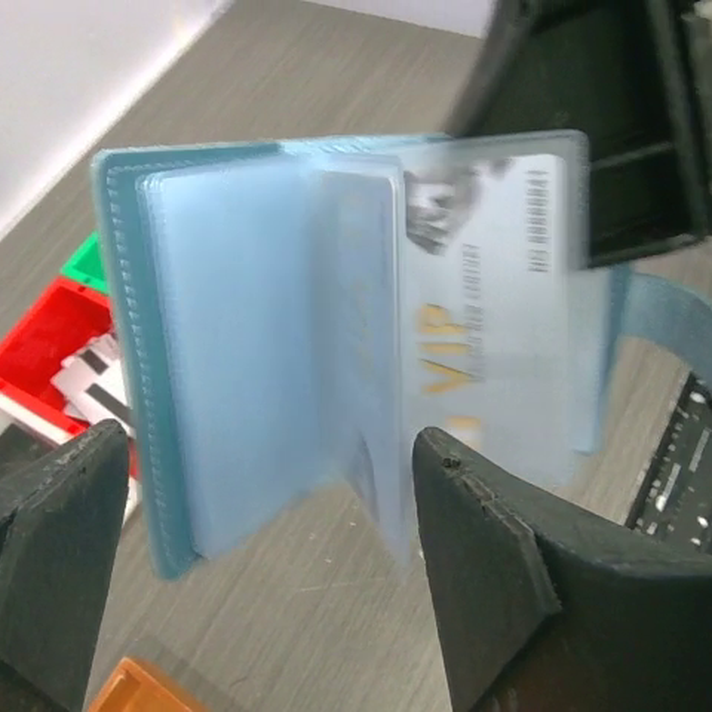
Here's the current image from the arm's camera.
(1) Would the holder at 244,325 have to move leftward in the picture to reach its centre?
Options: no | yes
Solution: no
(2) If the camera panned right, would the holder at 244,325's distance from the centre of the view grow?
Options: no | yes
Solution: yes
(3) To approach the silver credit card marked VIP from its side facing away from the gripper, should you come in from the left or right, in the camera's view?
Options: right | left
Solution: right
